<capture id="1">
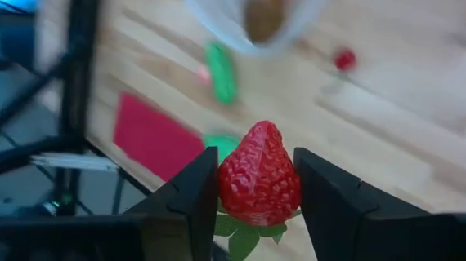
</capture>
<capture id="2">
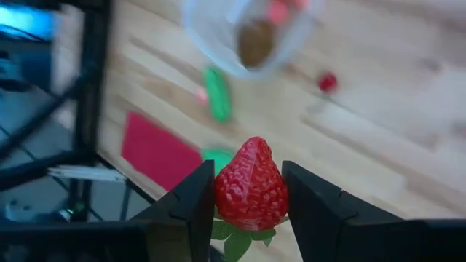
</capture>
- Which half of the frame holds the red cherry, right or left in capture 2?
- Right.
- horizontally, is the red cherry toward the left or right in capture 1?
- Right.
